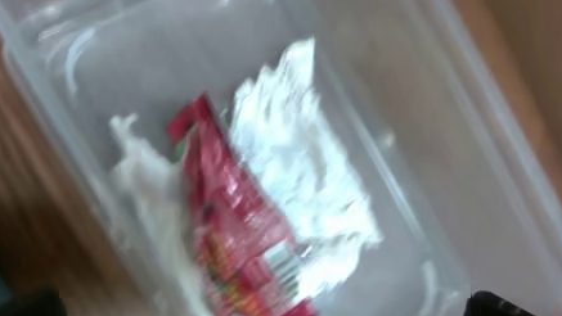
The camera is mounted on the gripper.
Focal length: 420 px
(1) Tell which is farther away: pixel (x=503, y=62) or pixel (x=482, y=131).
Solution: pixel (x=503, y=62)
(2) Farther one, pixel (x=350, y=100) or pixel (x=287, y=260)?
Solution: pixel (x=350, y=100)
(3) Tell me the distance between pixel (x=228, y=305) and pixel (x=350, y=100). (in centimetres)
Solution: 17.6
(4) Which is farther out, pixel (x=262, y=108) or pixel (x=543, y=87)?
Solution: pixel (x=543, y=87)
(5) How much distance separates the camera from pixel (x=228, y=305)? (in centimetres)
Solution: 20.1
